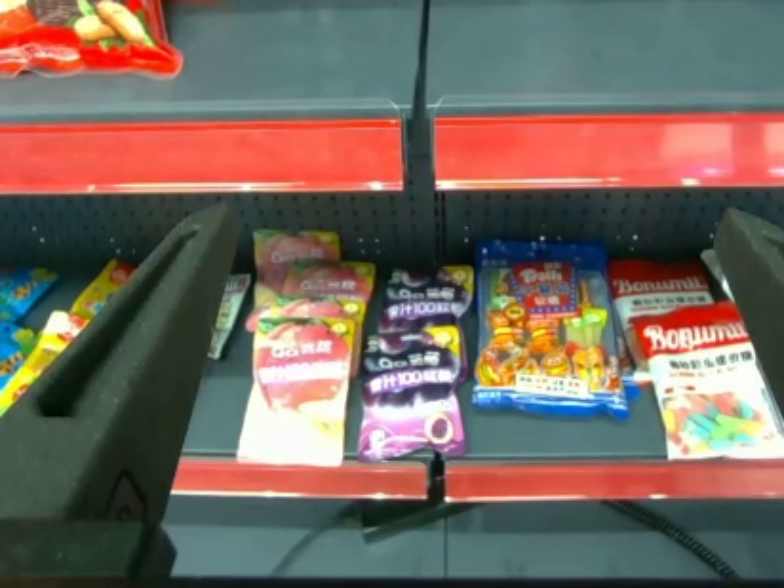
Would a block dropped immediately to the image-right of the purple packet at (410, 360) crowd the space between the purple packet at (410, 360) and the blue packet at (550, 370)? Yes.
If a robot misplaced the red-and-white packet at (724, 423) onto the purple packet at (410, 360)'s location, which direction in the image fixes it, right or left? Right.
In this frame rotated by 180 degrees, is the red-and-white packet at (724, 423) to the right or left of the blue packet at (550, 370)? Left.
